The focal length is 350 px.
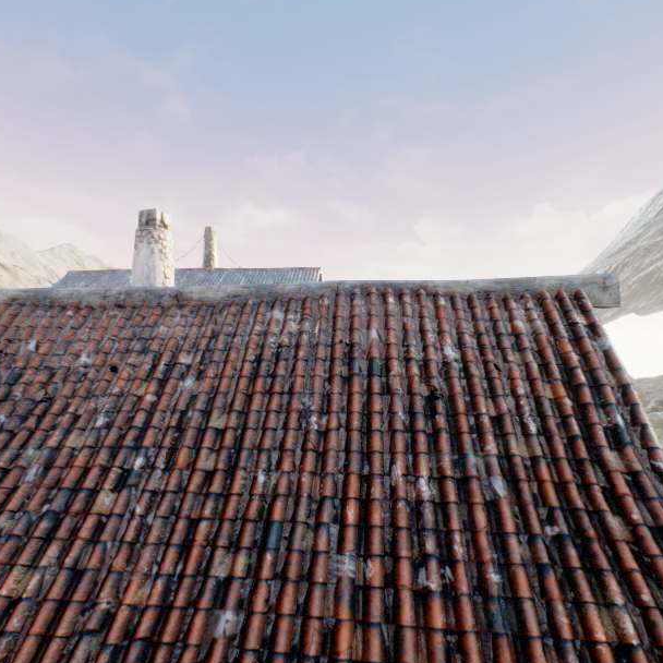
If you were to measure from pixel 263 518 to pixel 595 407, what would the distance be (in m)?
3.19

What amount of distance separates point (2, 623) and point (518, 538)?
12.8 feet

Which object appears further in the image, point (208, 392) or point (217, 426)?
point (208, 392)

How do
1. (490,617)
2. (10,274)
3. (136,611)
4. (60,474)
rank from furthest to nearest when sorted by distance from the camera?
(10,274), (60,474), (136,611), (490,617)

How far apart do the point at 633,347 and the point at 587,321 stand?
4631 centimetres

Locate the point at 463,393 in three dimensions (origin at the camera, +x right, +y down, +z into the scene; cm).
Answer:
(133, 62, 347)

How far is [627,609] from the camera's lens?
2284 mm

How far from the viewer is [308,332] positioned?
411 centimetres

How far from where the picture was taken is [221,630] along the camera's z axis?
94.9 inches

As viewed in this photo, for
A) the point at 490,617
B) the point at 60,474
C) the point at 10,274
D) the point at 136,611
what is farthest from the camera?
the point at 10,274

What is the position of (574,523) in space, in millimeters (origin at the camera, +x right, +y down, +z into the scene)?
(1886, 1496, 2661)

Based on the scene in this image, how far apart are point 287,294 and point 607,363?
363 centimetres

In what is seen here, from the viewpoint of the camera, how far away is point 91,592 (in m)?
2.66

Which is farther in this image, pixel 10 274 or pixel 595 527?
pixel 10 274

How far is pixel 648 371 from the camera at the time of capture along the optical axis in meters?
32.8

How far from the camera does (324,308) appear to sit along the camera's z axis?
4299mm

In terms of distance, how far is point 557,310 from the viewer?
4.03 metres

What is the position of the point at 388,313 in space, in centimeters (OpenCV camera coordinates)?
(68, -21, 413)

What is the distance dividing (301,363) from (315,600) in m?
2.08

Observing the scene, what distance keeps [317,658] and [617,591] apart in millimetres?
2085

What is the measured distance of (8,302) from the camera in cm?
493

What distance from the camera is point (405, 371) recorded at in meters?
3.69
